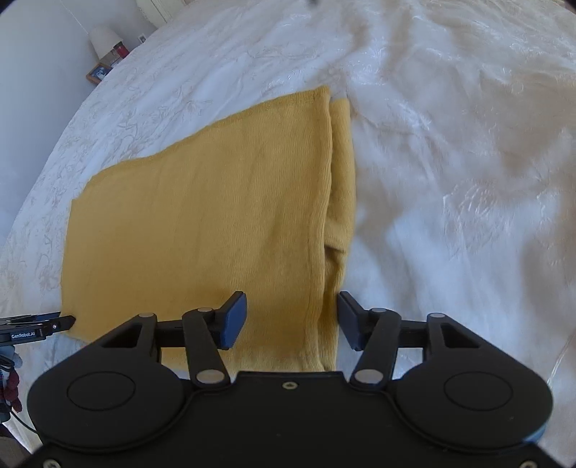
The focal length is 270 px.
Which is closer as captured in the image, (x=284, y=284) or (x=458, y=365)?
(x=458, y=365)

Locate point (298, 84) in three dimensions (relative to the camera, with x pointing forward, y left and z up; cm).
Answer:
(26.0, -0.7, 16.9)

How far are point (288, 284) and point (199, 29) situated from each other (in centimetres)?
80.2

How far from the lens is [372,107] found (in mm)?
207

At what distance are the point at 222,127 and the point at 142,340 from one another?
9.37 inches

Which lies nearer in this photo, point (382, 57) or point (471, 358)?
point (471, 358)

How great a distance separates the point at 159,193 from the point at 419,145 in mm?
242

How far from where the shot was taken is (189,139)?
268mm

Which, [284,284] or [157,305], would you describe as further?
[157,305]

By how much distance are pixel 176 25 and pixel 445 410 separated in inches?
49.87

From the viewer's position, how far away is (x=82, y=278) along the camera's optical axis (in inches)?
10.00

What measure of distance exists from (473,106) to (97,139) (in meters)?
0.647

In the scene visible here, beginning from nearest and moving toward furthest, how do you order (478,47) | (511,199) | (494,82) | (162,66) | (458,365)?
1. (458,365)
2. (511,199)
3. (494,82)
4. (478,47)
5. (162,66)

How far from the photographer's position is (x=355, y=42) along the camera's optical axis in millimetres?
276

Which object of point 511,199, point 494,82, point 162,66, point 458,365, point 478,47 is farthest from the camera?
point 162,66

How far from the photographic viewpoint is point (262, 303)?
0.163m

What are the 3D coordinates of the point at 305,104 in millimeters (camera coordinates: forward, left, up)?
(223, -12, 121)

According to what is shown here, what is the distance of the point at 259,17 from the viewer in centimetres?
47.1

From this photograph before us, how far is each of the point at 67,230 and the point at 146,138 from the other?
19.9 centimetres

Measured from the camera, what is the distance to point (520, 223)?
0.119 meters

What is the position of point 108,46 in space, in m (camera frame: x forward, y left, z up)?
(1.033, 1.139, 1.181)

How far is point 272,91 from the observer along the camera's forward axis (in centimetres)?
26.8

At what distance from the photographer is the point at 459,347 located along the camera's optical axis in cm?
7.0
